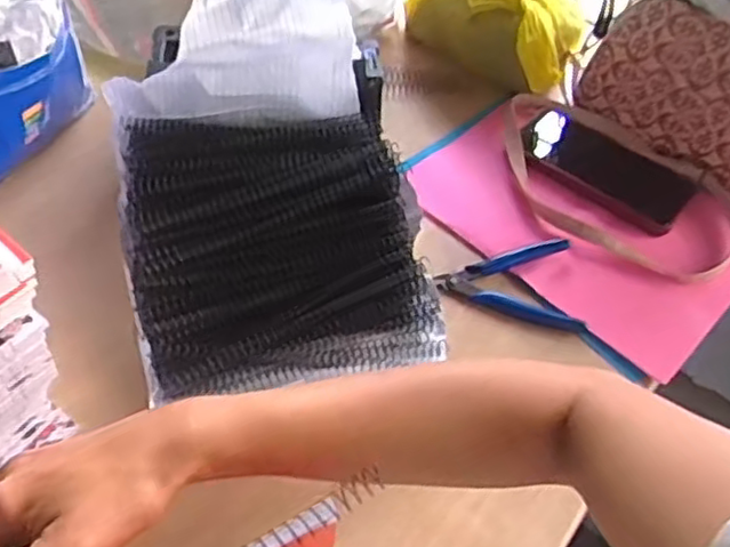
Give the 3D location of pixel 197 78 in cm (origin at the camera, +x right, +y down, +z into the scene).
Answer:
(-13.6, -15.9, 60.4)

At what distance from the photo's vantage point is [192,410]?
0.366 meters

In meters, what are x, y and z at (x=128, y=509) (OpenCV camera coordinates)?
(-0.103, 0.103, 0.339)

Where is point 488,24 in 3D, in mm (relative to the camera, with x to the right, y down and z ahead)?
(123, -249, 734)

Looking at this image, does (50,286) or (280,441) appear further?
(50,286)

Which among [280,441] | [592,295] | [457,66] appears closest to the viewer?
[280,441]

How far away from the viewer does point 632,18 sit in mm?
676

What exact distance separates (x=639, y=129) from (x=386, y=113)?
0.832 ft

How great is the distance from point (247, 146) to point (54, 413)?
9.98 inches

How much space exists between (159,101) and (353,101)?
162mm

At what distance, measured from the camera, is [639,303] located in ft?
2.085

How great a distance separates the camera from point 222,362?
0.536 m

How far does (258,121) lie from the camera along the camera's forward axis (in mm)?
642

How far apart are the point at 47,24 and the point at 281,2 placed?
0.569 feet

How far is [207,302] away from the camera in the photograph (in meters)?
0.542

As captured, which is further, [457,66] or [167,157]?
[457,66]

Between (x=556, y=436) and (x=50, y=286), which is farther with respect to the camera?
(x=50, y=286)

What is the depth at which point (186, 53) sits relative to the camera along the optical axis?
56.7cm

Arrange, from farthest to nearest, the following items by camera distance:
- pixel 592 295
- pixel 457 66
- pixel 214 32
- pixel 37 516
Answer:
1. pixel 457 66
2. pixel 592 295
3. pixel 214 32
4. pixel 37 516

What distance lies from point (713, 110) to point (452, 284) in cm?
29.8

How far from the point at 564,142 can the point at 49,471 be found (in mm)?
617

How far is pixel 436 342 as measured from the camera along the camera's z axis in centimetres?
57.9

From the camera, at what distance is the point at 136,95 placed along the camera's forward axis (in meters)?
0.616
